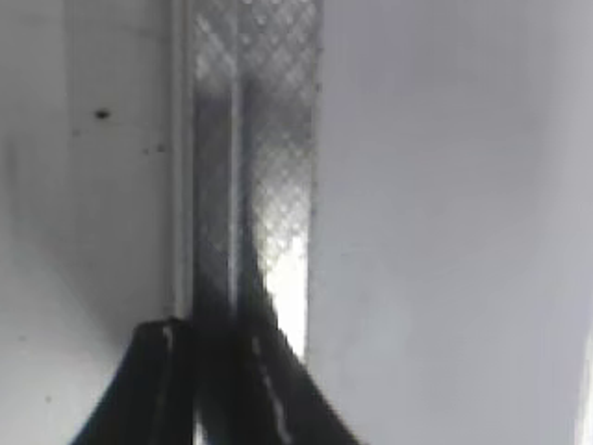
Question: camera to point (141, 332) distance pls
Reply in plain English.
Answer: The photo places point (141, 332) at a depth of 11.3 centimeters.

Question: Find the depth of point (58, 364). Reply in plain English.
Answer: The distance between the lens and point (58, 364) is 11.5 centimeters.

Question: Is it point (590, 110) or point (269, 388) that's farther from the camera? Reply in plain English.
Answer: Depth comparison of point (590, 110) and point (269, 388): the farther is point (590, 110).

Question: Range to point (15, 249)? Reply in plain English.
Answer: From where the picture was taken, point (15, 249) is about 10.7 centimeters away.

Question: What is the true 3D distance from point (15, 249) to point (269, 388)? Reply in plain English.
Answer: The actual distance between point (15, 249) and point (269, 388) is close to 3.5 centimeters.

